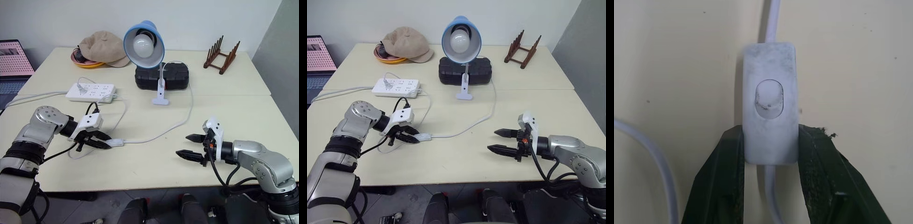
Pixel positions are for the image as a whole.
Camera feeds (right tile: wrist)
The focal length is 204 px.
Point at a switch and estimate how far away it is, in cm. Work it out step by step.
Pixel: (770, 117)
Endpoints: (769, 79), (769, 118)
Apparent size = 118 - 79 = 39 px
Real size ≈ 1.7 cm
Depth = focal length * real size / apparent size = 204 * 1.7 / 39 = 8.9 cm
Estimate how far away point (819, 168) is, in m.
0.067
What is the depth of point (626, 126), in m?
0.099
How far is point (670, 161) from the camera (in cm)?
9.8
